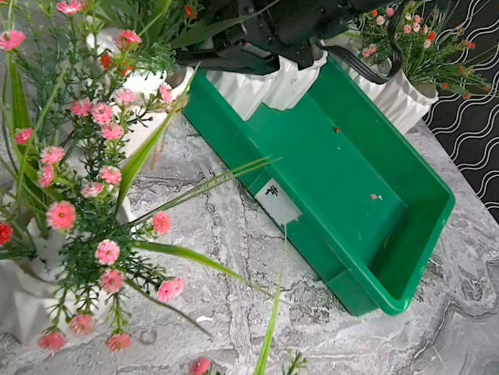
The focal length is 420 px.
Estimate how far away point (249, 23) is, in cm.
26.9
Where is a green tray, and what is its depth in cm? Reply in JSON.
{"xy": [339, 175], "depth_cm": 56.7}
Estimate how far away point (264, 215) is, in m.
0.455
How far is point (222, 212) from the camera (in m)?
0.429
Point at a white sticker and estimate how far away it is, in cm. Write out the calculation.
Location: (272, 199)
Edges: (263, 186), (292, 221)
Apparent span = sqrt((292 - 263)**2 + (221 - 186)**2) = 45 px
Actual span ~ 4.6 cm
Distance = focal length * actual span / apparent span = 420 * 4.6 / 45 = 42.9 cm
